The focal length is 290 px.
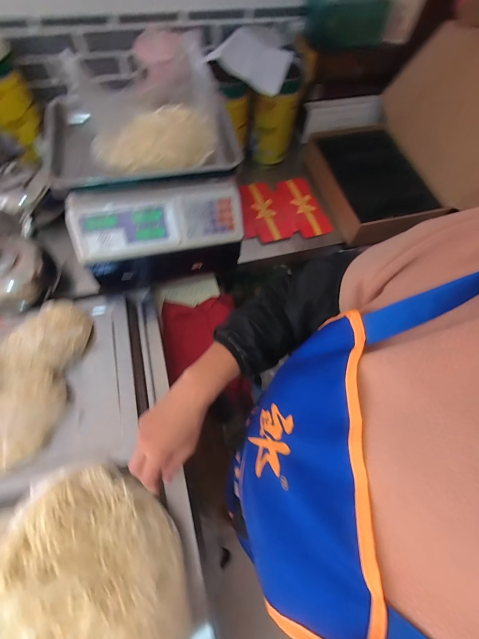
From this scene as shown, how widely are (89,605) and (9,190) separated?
82.4 centimetres

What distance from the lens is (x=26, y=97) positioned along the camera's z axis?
762mm

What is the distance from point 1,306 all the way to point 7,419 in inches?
10.17

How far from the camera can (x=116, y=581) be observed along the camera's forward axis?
1.355 feet

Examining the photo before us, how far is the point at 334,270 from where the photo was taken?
34.9 centimetres

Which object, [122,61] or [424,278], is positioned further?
[122,61]

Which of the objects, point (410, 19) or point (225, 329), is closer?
point (225, 329)

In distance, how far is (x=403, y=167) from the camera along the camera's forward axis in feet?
3.269

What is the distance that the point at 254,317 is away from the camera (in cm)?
40.0

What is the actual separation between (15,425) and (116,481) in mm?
193

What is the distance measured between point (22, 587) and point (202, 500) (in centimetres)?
69.6

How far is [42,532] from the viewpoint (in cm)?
40.3

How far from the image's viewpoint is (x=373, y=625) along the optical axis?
161 millimetres

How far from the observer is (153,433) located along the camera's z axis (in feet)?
1.168

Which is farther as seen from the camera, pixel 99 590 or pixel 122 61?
pixel 122 61

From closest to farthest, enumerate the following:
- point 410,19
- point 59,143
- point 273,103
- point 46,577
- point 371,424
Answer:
point 371,424, point 46,577, point 59,143, point 273,103, point 410,19

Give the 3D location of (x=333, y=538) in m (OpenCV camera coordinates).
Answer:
(0.064, 0.149, 0.200)

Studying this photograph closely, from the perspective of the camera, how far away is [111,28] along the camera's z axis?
2.568ft

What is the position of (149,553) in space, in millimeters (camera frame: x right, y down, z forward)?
(-133, 348, 436)

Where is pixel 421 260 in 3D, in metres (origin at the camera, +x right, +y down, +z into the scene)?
(0.133, -0.043, 0.215)

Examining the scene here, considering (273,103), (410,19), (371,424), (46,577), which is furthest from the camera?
(410,19)

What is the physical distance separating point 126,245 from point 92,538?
1.626 feet

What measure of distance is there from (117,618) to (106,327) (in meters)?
0.470
